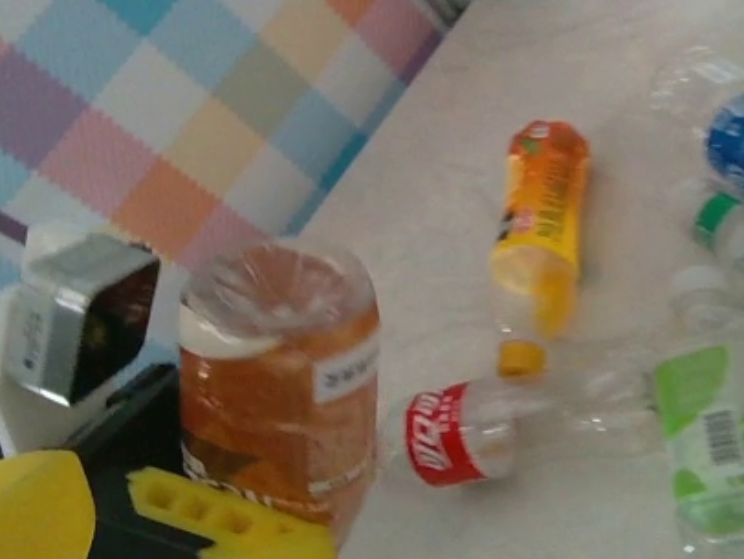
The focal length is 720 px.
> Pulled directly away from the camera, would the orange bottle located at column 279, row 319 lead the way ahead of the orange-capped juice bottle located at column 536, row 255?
No.
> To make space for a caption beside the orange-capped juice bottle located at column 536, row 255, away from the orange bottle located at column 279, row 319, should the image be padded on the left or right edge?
Right.
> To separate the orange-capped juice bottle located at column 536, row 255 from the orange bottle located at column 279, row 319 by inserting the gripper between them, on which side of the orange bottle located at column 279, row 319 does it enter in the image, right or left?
Right.
